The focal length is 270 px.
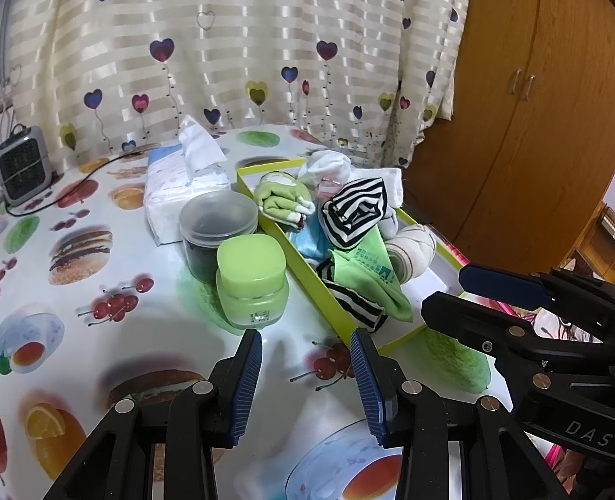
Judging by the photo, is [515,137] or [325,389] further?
[515,137]

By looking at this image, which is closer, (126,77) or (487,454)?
(487,454)

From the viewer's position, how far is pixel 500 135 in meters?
0.68

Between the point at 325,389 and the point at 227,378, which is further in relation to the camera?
the point at 325,389

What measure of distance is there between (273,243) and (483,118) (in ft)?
3.10

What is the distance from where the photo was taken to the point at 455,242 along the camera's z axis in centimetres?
97.8

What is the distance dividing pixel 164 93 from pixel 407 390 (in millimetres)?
732

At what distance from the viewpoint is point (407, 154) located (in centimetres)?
95.3

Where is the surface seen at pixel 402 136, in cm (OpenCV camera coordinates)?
(36.0, -43.6, 92.4)

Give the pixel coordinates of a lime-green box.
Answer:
[305,271]

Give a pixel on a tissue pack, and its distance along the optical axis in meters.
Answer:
(183, 188), 0.236 meters

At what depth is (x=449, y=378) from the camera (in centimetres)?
19.2

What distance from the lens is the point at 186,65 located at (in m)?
0.50

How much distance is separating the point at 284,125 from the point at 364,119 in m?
0.39

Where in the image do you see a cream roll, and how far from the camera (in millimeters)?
(413,249), 237 millimeters

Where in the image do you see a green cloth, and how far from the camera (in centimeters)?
(371, 275), 21.3 centimeters

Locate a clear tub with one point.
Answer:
(218, 231)

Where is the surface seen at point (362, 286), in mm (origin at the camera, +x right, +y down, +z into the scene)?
(44, 29, 209)

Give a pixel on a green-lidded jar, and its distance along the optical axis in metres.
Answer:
(253, 279), 0.172 metres

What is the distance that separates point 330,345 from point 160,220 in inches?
7.88

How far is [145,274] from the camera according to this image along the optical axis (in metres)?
0.23

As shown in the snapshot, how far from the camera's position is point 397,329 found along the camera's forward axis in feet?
0.73

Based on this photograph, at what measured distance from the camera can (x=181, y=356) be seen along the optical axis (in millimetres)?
180
